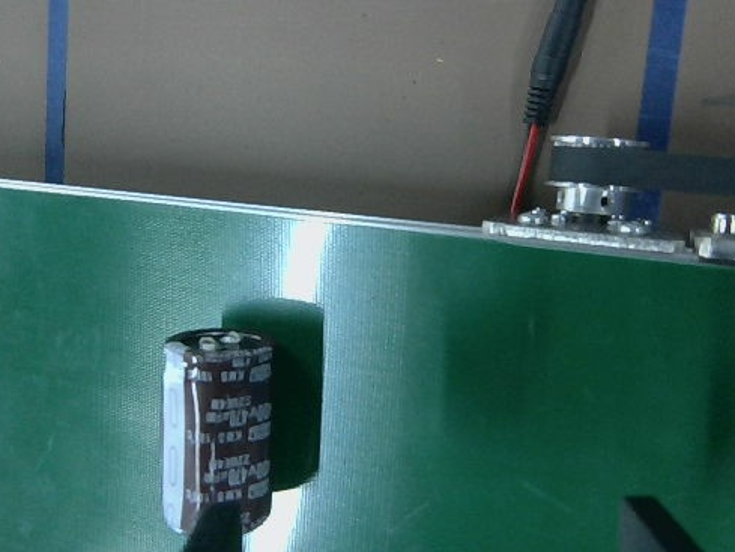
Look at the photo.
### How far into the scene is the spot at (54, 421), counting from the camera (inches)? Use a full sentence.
Looking through the camera, the spot at (54, 421) is about 9.2 in away.

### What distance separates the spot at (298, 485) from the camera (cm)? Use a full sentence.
From the lens, the spot at (298, 485) is about 20.6 cm away.

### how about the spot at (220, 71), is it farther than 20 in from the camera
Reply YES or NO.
NO

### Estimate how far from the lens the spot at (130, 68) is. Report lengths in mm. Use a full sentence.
The spot at (130, 68) sits 285 mm from the camera.

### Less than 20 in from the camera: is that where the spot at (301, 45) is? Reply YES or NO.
YES

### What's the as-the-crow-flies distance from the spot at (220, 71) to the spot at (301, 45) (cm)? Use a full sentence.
A straight line from the spot at (220, 71) to the spot at (301, 45) would be 3.6 cm long.

